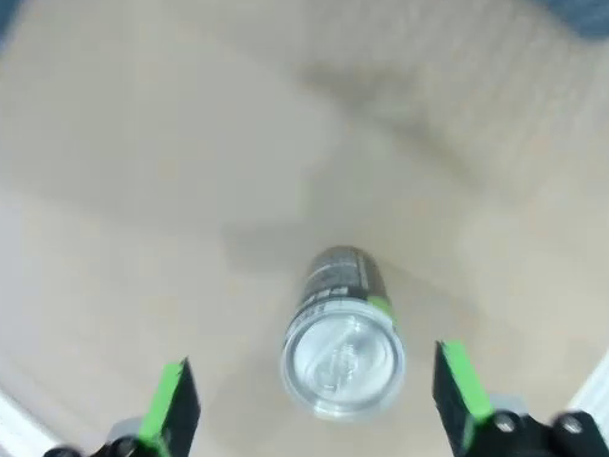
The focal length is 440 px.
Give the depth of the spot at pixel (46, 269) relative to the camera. 0.339 m.
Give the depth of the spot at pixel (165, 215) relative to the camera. 0.322 m.
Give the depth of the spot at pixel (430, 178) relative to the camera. 0.303 m.
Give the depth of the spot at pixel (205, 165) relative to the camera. 0.314 m.
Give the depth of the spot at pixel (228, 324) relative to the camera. 0.332 m.
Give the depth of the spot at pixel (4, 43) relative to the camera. 0.309 m.
